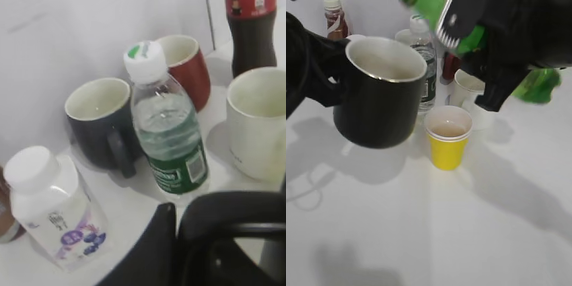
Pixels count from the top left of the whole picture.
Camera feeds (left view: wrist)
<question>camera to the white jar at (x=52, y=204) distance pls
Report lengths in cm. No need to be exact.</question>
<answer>27 centimeters</answer>
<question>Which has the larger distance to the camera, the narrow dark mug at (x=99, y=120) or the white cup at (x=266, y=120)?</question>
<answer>The narrow dark mug</answer>
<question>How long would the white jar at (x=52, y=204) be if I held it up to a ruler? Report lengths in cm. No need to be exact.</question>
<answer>13 centimeters</answer>
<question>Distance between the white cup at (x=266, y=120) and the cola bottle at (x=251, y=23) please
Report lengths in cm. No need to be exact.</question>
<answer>15 centimeters</answer>
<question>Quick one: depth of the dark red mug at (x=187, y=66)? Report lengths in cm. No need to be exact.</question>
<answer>41 centimeters</answer>
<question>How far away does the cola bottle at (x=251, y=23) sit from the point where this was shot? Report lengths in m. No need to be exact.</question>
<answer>0.40 meters</answer>
